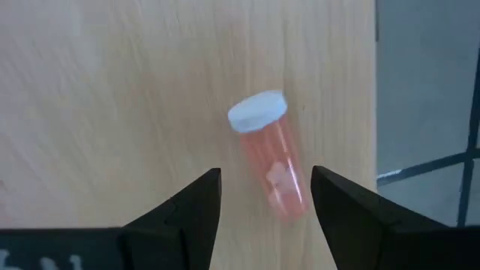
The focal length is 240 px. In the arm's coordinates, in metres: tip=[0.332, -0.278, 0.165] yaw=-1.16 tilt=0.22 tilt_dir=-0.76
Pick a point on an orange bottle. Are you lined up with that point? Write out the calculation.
Orange bottle: at (269, 157)
Where the gripper would land: (256, 162)
Gap right in the picture ≈ 0.007 m
Gap up in the picture ≈ 0.002 m
Picture right, in the arm's axes = (cos(yaw), sin(yaw)) = (cos(-1.16), sin(-1.16)) = (0.399, -0.917)
Picture up, in the arm's axes = (-sin(yaw), cos(yaw)) = (0.917, 0.399)
Move = gap right · picture right + gap up · picture up = 0.007 · (0.399, -0.917) + 0.002 · (0.917, 0.399) = (0.005, -0.006) m
Target = tip + move = (0.332, -0.278) + (0.005, -0.006) = (0.337, -0.284) m
Distance to move = √(0.005² + (-0.006)²) = 0.008 m
Lined up (within 0.02 m)? 0.008 < 0.02, so yes
